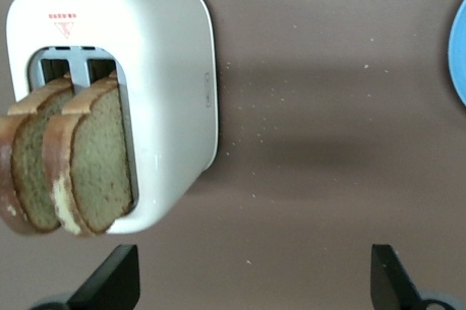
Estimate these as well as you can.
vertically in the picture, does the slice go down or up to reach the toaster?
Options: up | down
up
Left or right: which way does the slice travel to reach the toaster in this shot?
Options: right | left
right
